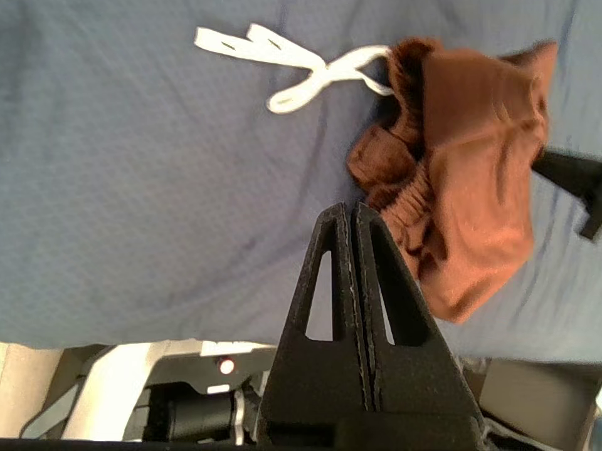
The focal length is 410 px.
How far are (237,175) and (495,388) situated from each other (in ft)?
4.632

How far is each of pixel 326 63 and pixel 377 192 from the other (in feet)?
0.374

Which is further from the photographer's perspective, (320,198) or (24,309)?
(320,198)

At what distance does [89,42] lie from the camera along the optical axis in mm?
240

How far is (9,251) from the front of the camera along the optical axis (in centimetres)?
25.1

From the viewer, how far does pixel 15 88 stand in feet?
0.757

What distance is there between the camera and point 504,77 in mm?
284

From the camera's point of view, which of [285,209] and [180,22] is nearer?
[180,22]

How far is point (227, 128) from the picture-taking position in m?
0.294

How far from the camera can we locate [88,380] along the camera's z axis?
2.002 feet

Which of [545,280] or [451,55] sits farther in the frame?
[545,280]

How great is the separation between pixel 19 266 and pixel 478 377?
1.515 m

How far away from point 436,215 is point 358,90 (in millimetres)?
127

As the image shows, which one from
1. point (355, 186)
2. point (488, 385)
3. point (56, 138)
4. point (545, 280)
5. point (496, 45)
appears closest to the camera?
point (56, 138)

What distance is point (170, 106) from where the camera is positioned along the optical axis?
0.884 ft

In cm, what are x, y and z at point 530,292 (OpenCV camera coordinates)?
(35.3, 10.3, 61.7)

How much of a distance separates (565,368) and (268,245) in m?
1.275

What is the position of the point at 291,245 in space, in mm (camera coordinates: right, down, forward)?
(-8, 17, 346)

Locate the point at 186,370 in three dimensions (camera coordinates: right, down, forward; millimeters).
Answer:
(-203, 257, 723)

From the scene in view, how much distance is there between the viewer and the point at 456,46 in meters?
0.403

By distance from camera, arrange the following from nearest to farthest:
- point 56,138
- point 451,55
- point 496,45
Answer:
1. point 56,138
2. point 451,55
3. point 496,45

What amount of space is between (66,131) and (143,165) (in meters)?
0.047

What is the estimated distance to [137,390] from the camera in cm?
63.1
